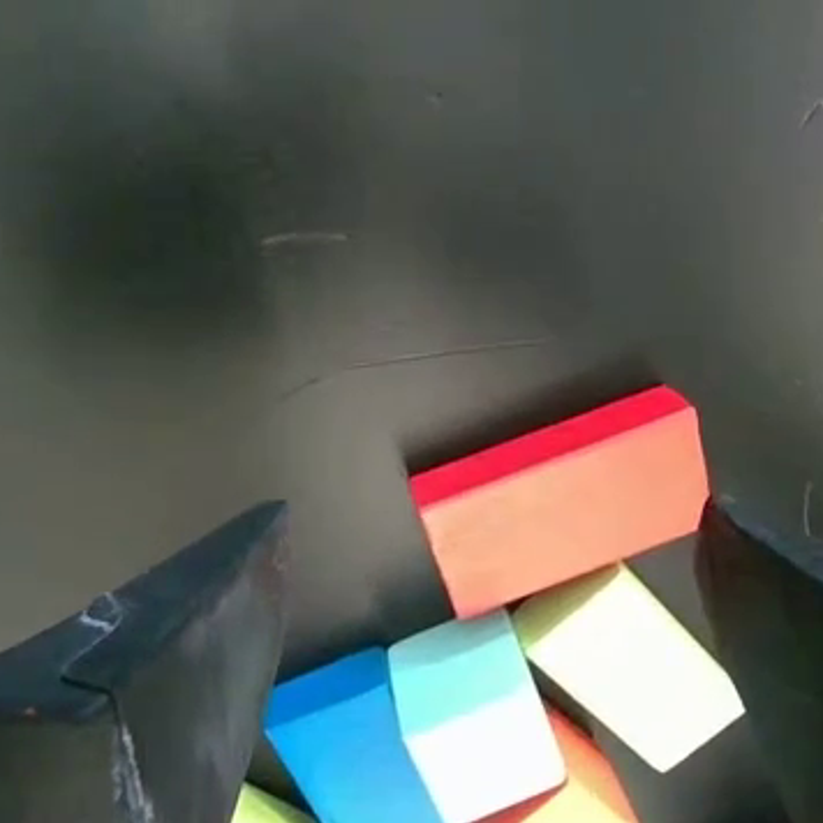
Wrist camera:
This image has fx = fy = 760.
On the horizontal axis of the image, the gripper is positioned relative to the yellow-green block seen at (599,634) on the left.
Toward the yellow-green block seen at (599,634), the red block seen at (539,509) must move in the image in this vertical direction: down.
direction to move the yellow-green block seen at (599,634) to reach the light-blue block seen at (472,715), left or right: left
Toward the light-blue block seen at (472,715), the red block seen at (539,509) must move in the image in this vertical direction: down.
